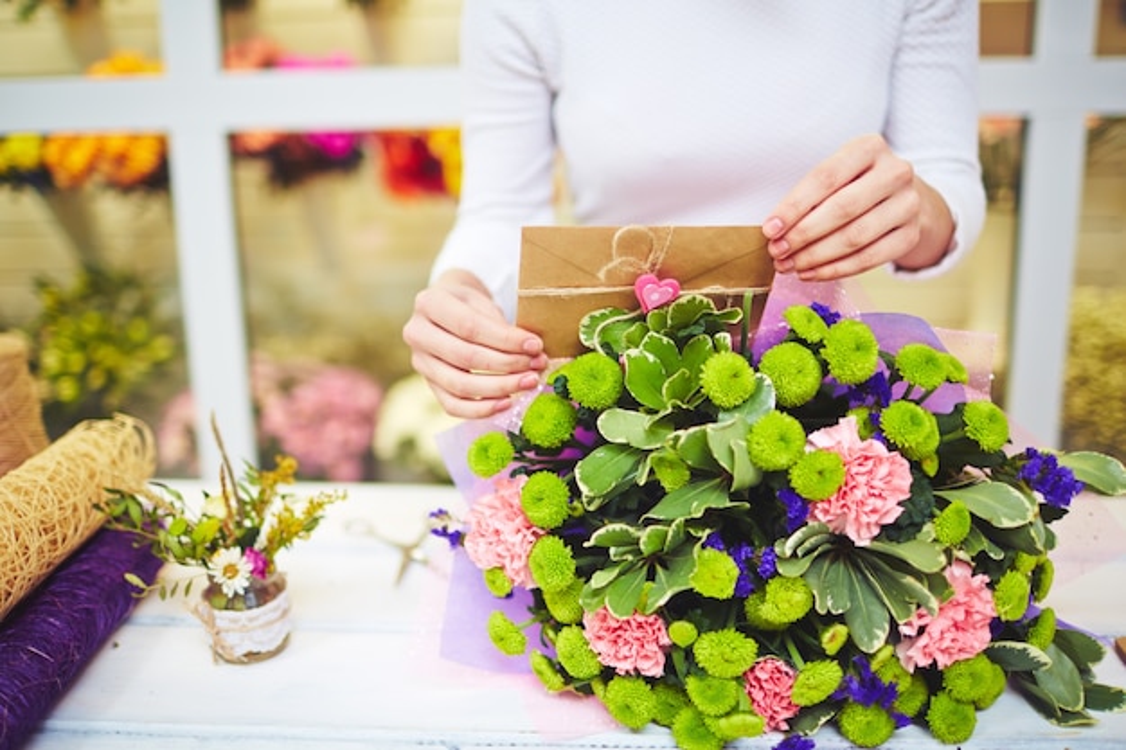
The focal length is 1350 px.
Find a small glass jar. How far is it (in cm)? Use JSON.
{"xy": [247, 619], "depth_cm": 112.4}
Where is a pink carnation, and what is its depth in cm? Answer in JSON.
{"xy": [862, 484], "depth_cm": 94.1}
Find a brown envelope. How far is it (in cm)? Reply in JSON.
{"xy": [619, 263], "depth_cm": 100.5}
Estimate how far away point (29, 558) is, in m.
1.089
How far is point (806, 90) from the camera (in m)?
1.308
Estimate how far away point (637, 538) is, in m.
0.985
